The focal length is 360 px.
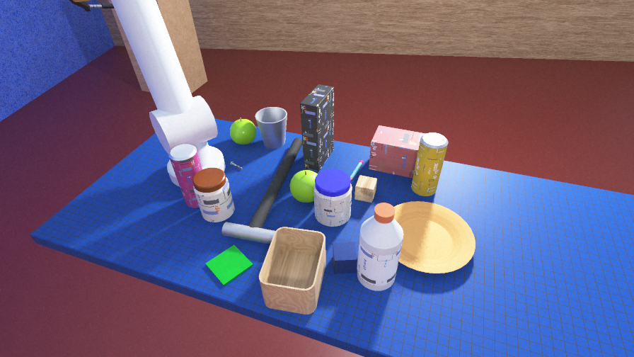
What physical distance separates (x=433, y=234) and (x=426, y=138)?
0.611 ft

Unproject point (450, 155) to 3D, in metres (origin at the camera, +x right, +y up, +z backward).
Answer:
(0.847, 0.146, -2.299)

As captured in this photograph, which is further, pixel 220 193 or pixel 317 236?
pixel 220 193

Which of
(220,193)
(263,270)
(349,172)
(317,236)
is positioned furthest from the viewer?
(349,172)

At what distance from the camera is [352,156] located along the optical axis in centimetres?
89.6

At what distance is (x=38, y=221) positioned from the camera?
1952 mm

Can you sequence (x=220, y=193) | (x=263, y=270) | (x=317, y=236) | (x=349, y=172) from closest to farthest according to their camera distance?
(x=263, y=270) → (x=317, y=236) → (x=220, y=193) → (x=349, y=172)

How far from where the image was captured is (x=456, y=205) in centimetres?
75.7

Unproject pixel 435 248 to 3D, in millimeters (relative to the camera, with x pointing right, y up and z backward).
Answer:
(219, -130, -668)

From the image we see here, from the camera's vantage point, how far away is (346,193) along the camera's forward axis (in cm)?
67.6

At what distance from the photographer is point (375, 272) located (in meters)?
0.578

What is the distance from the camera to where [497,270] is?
0.635 metres

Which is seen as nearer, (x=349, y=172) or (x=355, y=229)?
(x=355, y=229)

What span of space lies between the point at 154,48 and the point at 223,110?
7.144ft

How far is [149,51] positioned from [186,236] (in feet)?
1.176

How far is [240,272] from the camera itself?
64.0cm

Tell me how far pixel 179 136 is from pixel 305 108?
0.263 meters

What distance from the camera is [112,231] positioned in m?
0.728

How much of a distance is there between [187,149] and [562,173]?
7.319 ft

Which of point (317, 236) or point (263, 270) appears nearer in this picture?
point (263, 270)

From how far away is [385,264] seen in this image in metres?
0.563

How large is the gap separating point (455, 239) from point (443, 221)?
0.154 feet

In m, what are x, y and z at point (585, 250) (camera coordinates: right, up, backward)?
(0.491, -0.131, -0.662)
